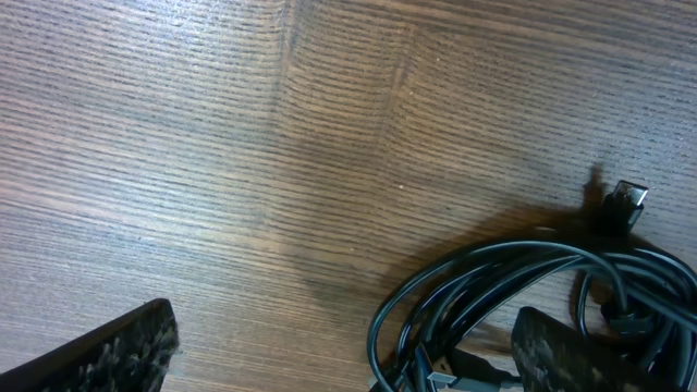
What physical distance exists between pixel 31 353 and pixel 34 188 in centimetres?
10.2

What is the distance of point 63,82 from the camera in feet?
0.39

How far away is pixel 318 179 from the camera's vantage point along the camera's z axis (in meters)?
0.13

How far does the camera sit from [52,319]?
0.551 feet

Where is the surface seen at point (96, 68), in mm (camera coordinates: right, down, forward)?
(-84, -43, 116)

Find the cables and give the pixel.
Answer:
[513,282]

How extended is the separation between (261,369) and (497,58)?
0.17 m

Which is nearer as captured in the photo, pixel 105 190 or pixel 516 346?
pixel 516 346

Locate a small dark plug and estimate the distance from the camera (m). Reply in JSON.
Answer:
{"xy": [626, 198], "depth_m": 0.120}

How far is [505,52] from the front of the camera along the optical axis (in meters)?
0.11

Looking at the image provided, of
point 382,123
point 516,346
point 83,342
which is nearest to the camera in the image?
point 83,342

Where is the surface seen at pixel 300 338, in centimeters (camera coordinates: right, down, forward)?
(-2.3, 6.7, 16.7)

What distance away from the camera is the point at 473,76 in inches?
4.43

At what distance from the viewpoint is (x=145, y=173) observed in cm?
13.2

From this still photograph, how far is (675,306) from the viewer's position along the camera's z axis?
12.8 cm

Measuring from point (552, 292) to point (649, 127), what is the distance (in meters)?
0.07

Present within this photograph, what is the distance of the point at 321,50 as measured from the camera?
0.11 meters

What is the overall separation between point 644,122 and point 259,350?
182 mm

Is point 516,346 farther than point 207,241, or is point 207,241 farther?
point 207,241
